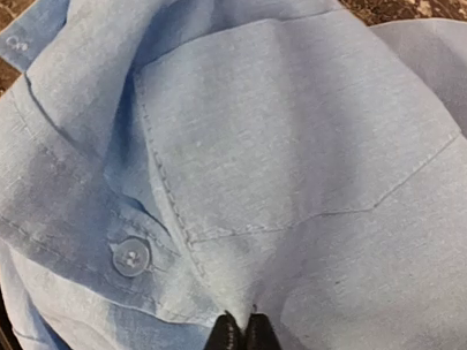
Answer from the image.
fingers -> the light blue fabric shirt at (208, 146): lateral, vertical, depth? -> 0.3 inches left, 1.8 inches up and 0.7 inches forward.
